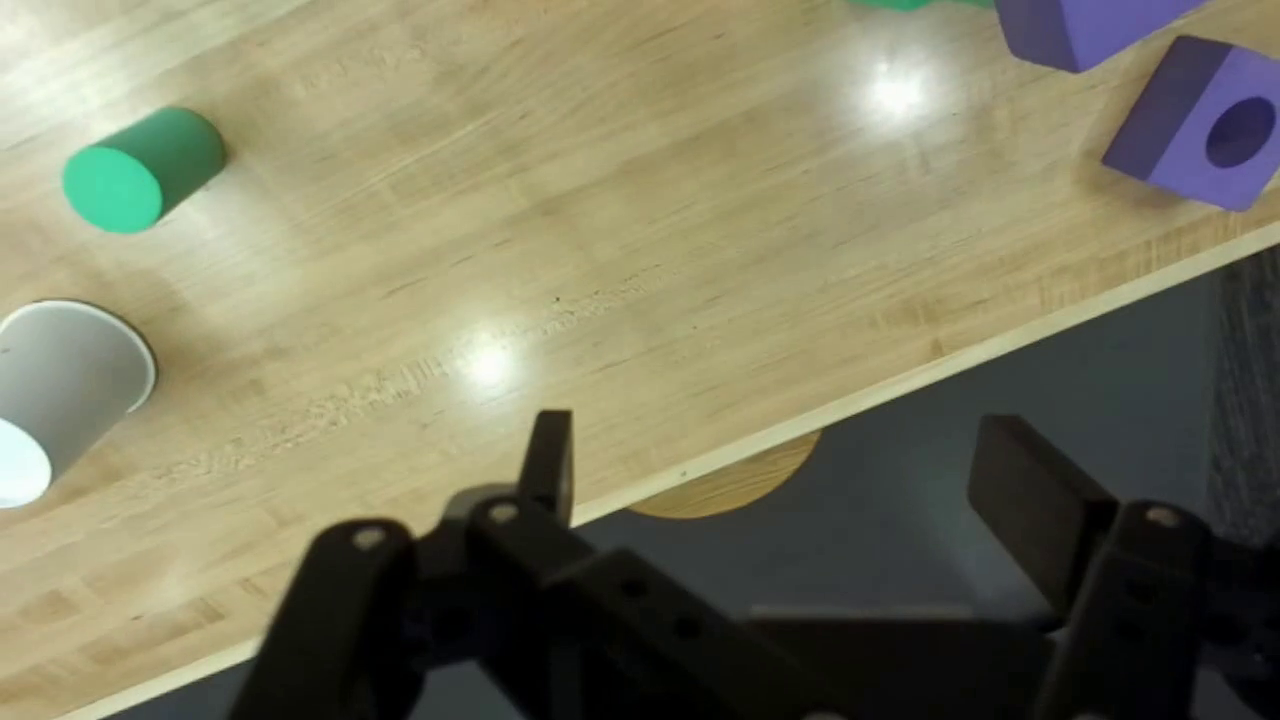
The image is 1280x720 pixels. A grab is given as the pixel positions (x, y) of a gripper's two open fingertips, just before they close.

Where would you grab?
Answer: [[80, 113], [193, 224]]

